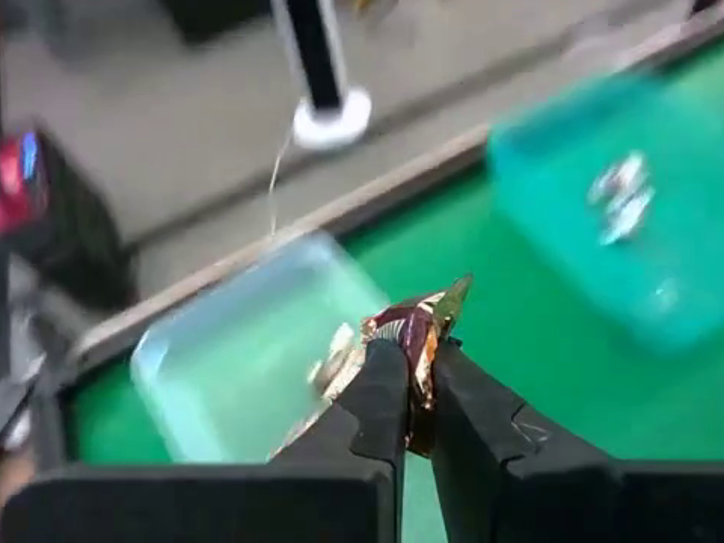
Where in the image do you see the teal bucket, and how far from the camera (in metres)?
(684, 213), 0.351 metres

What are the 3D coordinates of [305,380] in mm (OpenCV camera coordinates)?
(-36, 71, 316)

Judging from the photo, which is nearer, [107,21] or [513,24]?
[513,24]

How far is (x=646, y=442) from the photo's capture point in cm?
26.5

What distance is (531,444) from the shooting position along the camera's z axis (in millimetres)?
62

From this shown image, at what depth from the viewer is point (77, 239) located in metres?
1.229

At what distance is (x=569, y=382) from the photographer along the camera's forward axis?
293 mm

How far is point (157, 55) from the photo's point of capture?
2385 mm

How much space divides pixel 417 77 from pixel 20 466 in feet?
6.425

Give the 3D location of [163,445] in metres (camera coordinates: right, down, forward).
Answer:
(-0.125, 0.110, 0.307)

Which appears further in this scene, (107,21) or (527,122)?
(107,21)

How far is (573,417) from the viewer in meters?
0.280

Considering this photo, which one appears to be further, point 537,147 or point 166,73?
point 166,73

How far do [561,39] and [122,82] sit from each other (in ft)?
6.389

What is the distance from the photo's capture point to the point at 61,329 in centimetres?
34.8

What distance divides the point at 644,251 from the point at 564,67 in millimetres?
1816

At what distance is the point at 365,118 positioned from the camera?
1836 mm
